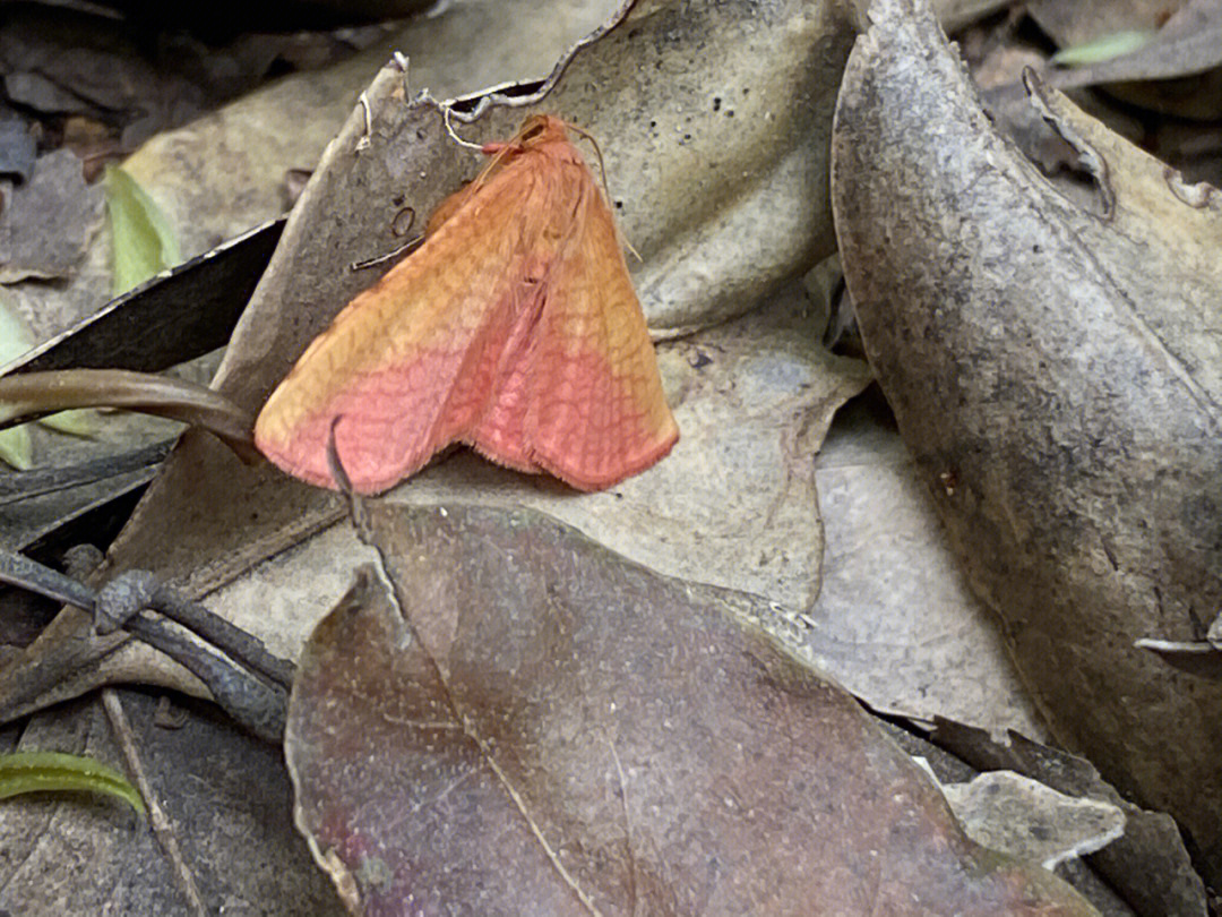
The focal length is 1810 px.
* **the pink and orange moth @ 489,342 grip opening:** 29 mm
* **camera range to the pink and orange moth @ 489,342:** 133 mm
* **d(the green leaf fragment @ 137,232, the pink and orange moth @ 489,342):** 34 mm
